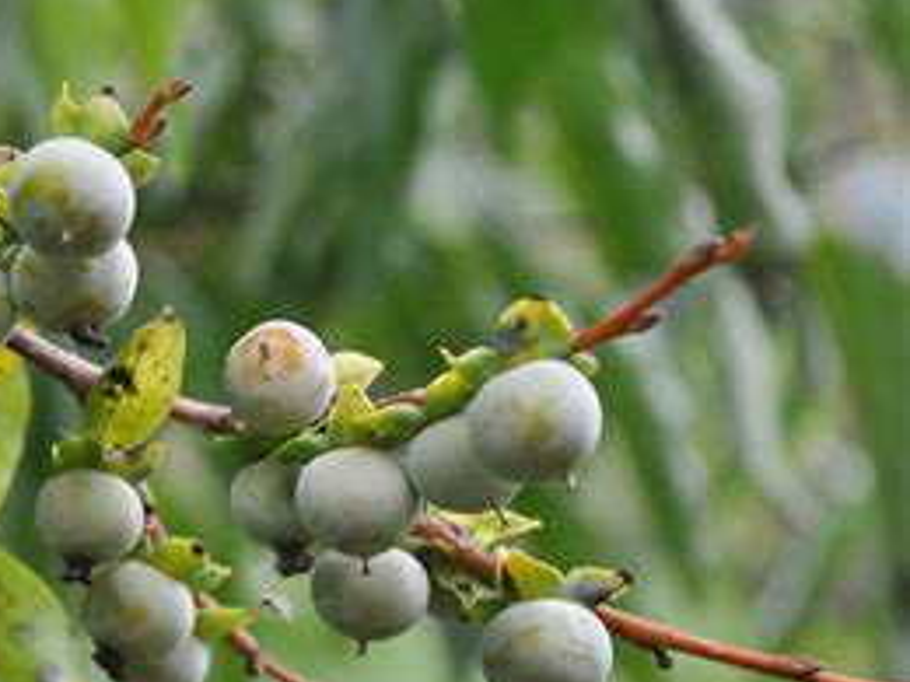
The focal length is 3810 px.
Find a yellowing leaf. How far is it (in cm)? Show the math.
Pixel: (138, 386)
Edges: (103, 445), (176, 316)
Apparent span = √((176 - 103)² + (445 - 316)²) = 148 px
True span ≈ 2.0 cm
Depth = focal length · true span / apparent span = 3810 · 2.0 / 148 = 51.5 cm
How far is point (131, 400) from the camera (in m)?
0.523
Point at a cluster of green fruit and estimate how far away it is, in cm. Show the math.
Pixel: (404, 473)
Edges: (229, 354), (610, 648)
Apparent span = √((610 - 229)² + (648 - 354)²) = 481 px
True span ≈ 6.4 cm
Depth = focal length · true span / apparent span = 3810 · 6.4 / 481 = 50.7 cm
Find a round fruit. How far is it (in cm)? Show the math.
Pixel: (537, 421)
Edges: (474, 445), (596, 396)
Apparent span = √((596 - 474)² + (445 - 396)²) = 131 px
True span ≈ 1.7 cm
Depth = focal length · true span / apparent span = 3810 · 1.7 / 131 = 49.4 cm
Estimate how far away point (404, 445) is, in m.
0.507
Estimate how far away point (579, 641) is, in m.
0.506
